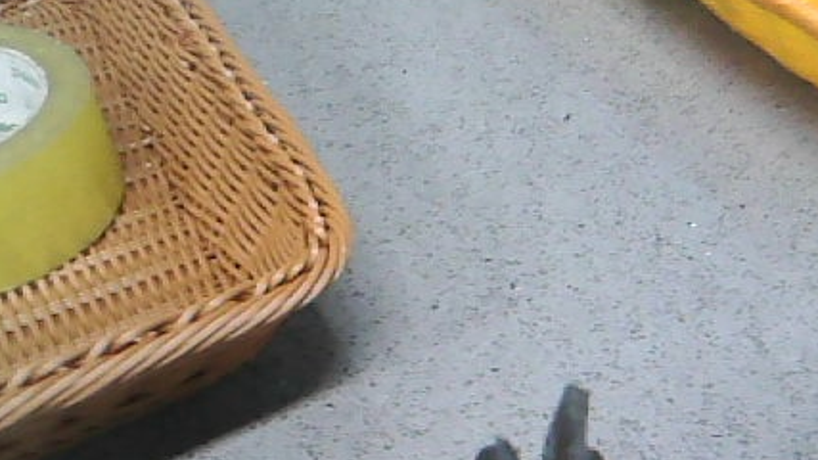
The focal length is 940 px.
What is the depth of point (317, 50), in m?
0.493
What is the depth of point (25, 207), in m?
0.335
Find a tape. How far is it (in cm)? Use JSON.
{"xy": [25, 158], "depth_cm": 32.6}
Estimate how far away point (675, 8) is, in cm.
52.7
